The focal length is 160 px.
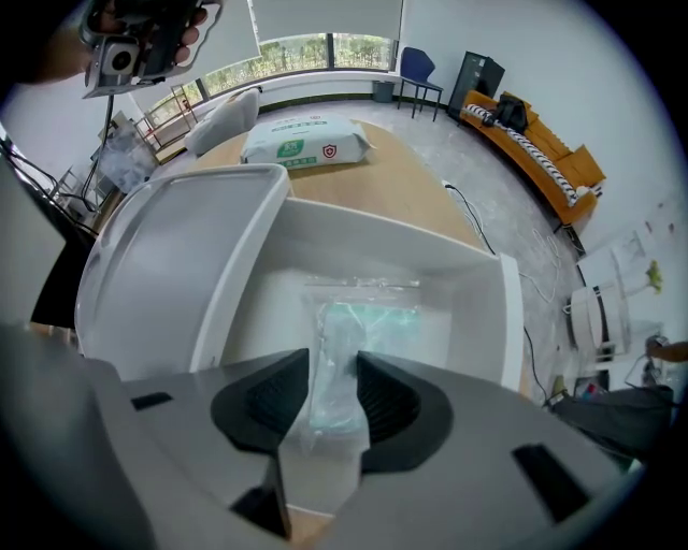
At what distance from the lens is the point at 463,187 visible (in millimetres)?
858

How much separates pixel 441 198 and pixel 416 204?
4.7cm

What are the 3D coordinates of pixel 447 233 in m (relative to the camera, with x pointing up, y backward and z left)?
(0.048, -0.167, -0.133)

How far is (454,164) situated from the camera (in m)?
0.962

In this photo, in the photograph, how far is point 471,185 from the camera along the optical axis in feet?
2.856

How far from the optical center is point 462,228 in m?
0.170

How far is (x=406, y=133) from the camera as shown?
44.91 inches

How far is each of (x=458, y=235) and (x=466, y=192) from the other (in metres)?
1.099

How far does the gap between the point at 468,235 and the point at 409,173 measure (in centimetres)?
12.4

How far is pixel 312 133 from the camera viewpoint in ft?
0.567

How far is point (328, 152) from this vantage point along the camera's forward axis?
192 mm

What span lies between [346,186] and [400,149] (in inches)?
5.93

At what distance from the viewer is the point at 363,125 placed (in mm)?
272

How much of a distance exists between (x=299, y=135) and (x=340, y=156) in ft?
0.205

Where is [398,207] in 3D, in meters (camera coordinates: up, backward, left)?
(0.081, -0.182, -0.076)

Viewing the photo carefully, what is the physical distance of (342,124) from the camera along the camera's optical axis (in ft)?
0.606

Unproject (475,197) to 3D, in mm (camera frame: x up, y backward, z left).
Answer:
(517, -825, -939)
